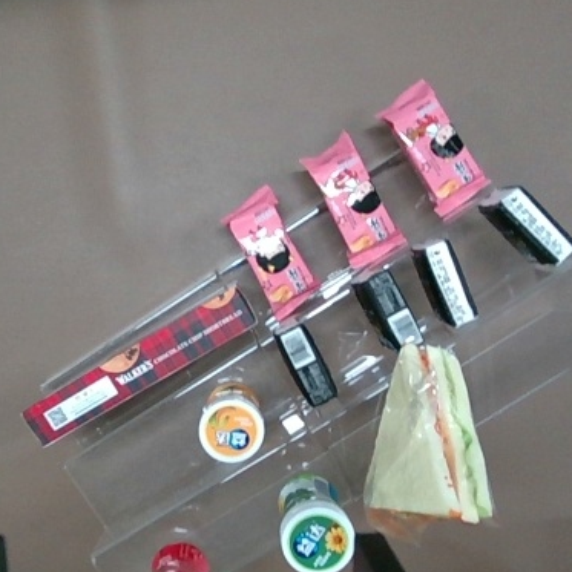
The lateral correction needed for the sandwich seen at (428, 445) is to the right.
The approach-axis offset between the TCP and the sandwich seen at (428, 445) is 10.6 in.
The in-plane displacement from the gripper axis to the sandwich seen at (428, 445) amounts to 6.2 in to the right and 2.4 in down.
